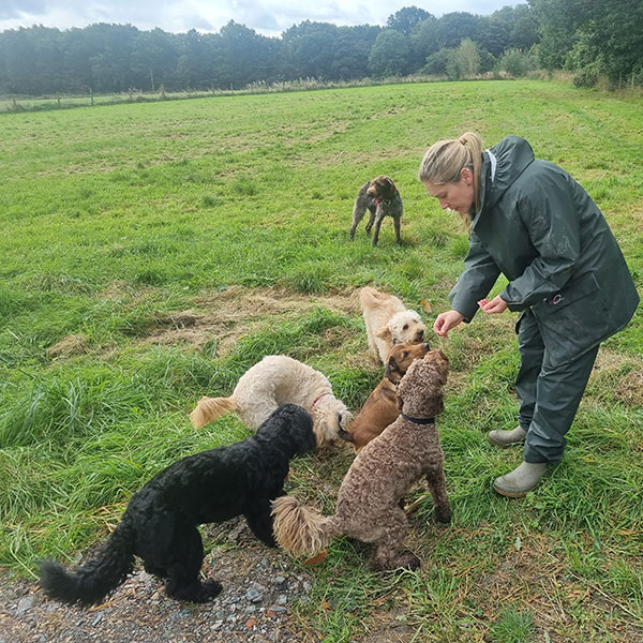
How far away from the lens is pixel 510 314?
529cm

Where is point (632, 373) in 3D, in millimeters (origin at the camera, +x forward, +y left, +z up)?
(3902, -2529, -422)

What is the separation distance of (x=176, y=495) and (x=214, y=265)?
509 cm

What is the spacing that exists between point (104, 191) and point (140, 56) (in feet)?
249

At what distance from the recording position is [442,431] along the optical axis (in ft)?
11.6

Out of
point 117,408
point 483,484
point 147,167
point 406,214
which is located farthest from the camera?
point 147,167

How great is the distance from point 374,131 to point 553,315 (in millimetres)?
18620

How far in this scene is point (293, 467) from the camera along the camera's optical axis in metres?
3.38

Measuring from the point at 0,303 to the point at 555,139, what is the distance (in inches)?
604

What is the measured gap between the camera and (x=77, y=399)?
12.6 ft

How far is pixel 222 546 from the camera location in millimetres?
2865

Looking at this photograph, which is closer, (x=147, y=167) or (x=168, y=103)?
(x=147, y=167)

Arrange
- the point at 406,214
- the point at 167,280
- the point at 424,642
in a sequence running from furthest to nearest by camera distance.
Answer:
1. the point at 406,214
2. the point at 167,280
3. the point at 424,642

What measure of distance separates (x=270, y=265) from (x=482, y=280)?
14.0 feet

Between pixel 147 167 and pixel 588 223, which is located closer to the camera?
pixel 588 223

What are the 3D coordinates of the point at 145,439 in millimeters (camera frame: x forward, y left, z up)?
(3572, 1311, -881)

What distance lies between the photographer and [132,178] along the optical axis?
13398mm

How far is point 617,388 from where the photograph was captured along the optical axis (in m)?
3.81

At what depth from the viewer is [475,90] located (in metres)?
33.0

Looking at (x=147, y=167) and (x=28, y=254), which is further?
(x=147, y=167)

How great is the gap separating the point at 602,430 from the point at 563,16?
101ft

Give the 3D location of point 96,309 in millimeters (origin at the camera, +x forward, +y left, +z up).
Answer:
(5668, 2649, 145)

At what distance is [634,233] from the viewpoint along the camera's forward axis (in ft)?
23.6
